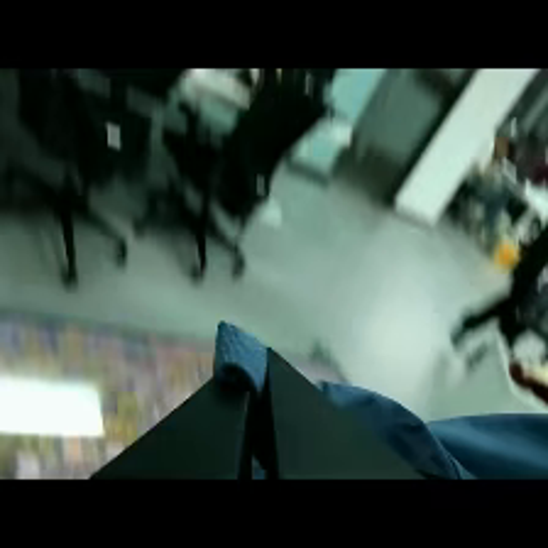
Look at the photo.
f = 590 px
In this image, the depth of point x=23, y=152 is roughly 10.7 feet.
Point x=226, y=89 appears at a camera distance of 10.9 feet.
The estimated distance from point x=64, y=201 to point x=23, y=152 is 1.1 feet.
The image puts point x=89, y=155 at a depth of 10.7 feet.
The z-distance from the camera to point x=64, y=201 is 11.1 feet.
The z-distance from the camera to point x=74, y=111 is 10.1 feet.
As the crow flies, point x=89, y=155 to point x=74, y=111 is 0.9 feet.
